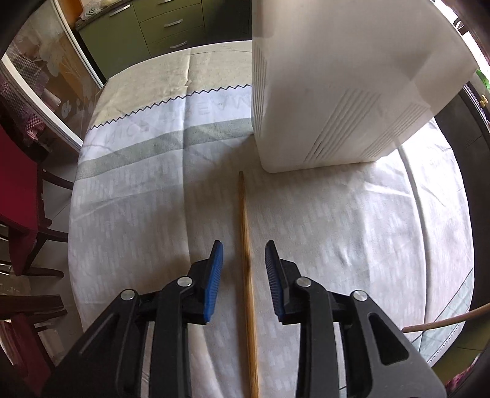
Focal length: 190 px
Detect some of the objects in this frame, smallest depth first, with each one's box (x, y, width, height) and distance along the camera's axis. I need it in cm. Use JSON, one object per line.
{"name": "wooden stick", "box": [239, 171, 20, 227], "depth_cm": 12.2}
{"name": "white tablecloth", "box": [69, 42, 404, 356], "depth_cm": 15.4}

